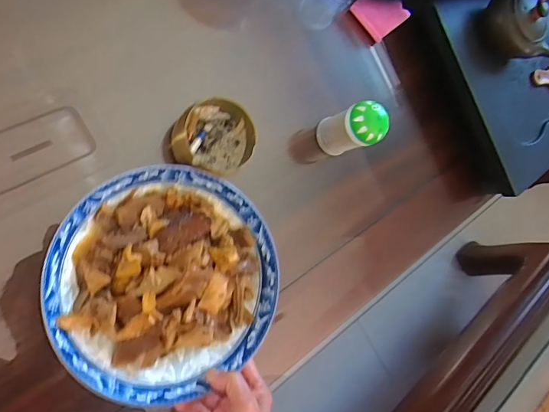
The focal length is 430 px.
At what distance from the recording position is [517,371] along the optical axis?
2.755 ft

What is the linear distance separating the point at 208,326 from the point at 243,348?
0.04m

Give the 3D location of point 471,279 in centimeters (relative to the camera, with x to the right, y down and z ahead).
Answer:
(60.4, 22.5, 130.8)

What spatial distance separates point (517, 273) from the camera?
1.11 meters

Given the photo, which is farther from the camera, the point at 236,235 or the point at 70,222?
the point at 236,235

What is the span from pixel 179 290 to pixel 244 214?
0.340ft

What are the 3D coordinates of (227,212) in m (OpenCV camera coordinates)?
(-0.049, 0.007, 0.438)

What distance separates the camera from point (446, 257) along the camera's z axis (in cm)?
131.8

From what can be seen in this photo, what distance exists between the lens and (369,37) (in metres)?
0.58

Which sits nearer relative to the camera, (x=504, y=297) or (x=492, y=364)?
(x=492, y=364)

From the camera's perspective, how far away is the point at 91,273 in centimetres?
37.2

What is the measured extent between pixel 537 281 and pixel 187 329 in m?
0.98

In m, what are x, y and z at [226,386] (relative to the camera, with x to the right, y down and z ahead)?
(-0.044, 0.162, 0.383)

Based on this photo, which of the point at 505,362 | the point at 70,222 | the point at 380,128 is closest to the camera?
the point at 70,222

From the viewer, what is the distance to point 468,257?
1338 mm

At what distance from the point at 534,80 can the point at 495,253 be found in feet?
2.49

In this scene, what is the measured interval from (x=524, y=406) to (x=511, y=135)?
529mm

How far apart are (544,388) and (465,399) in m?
0.15

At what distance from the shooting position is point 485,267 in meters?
1.27

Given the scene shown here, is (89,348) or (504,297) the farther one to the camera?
(504,297)

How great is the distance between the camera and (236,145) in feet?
1.54

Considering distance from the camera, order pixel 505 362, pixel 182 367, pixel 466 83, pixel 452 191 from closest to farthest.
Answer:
1. pixel 182 367
2. pixel 466 83
3. pixel 452 191
4. pixel 505 362

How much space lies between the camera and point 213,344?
1.396 feet
